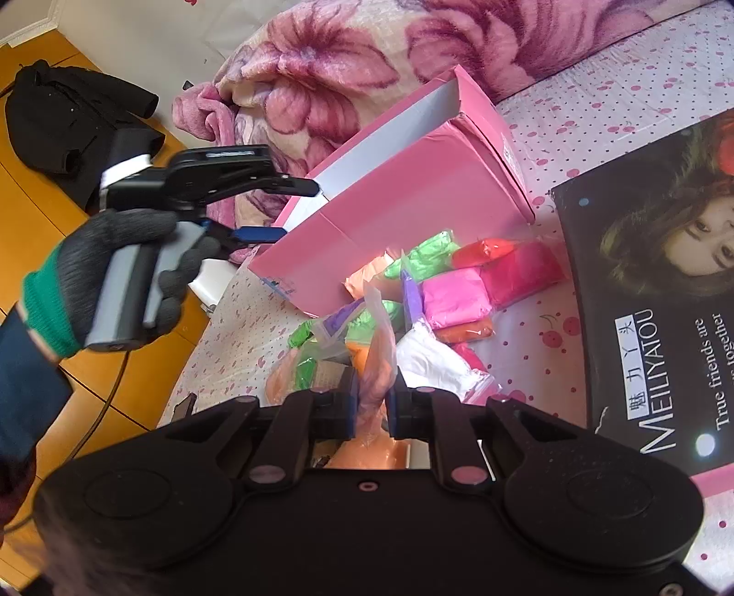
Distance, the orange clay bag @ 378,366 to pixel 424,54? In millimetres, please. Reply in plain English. Measured point to point, the orange clay bag @ 378,366 and pixel 424,54 are 487 mm apart.
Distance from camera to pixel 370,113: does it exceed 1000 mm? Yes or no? No
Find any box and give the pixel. 404,201
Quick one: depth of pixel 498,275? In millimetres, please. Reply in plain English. The depth at pixel 498,275 is 212 mm.
